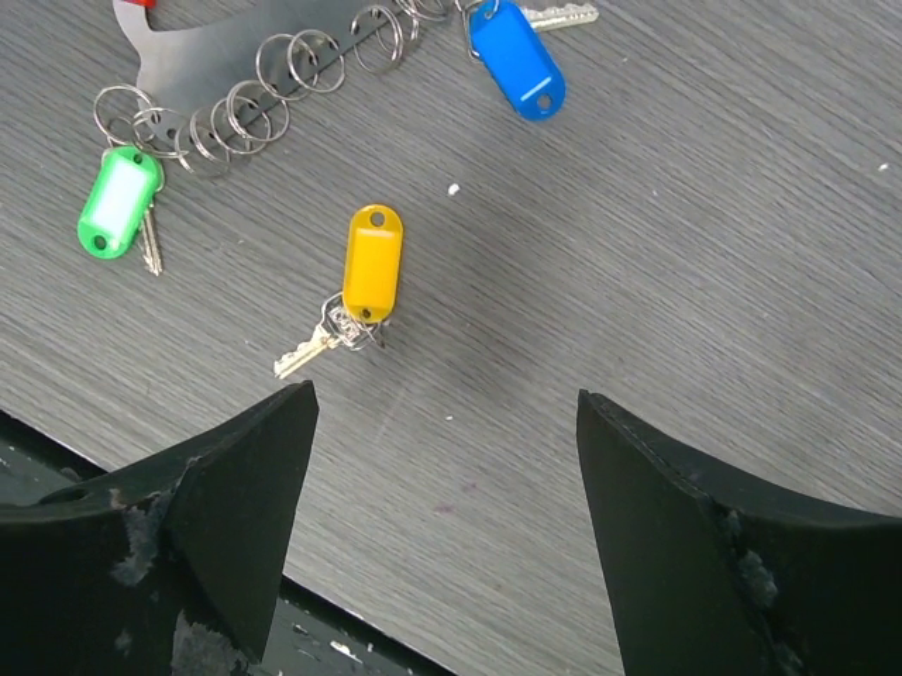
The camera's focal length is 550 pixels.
Horizontally, the green-tagged key at column 130, row 176 is offset from the gripper to the left.
To be in line with the blue-tagged key at column 505, row 42, the fingertips should slide 2.2 cm right.
The distance from the camera to the green-tagged key at column 130, row 176 is 22.3 cm.
